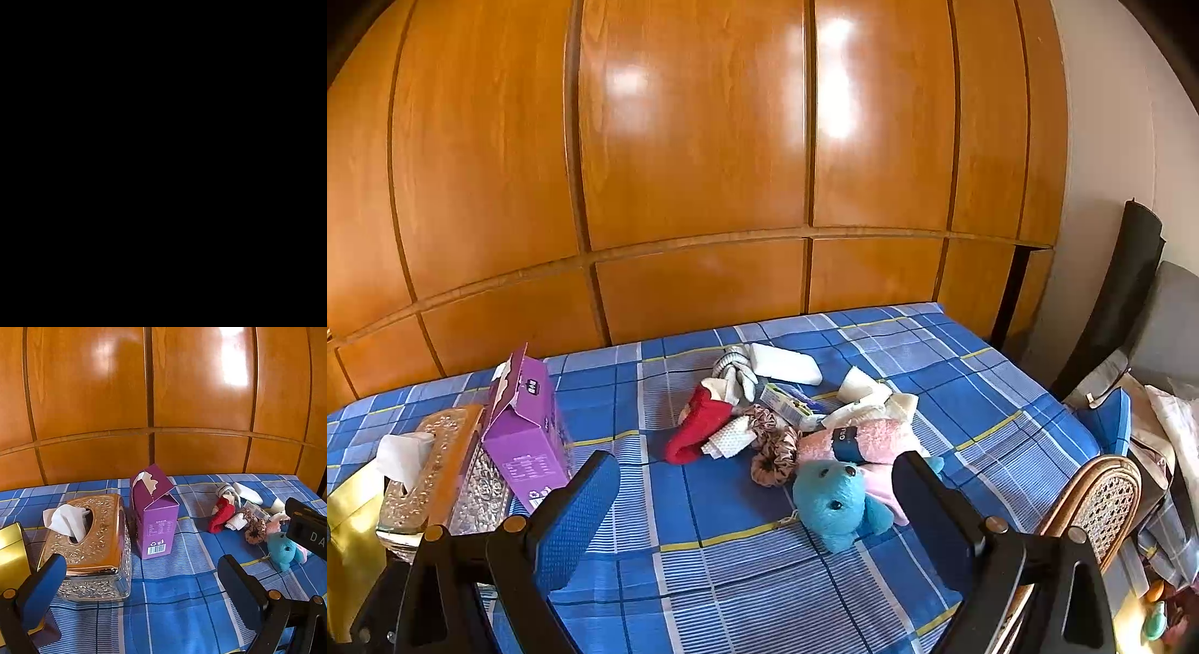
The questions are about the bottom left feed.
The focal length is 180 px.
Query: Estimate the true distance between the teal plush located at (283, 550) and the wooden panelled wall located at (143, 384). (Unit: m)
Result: 0.557 m.
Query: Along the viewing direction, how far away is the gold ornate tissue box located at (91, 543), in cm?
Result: 21.4 cm.
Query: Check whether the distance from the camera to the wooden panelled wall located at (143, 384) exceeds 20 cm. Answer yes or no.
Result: Yes.
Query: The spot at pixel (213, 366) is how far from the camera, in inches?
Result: 18.9 in.
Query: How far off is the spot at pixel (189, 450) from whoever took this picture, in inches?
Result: 24.5 in.
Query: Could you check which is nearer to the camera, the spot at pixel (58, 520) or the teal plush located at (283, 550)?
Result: The spot at pixel (58, 520).
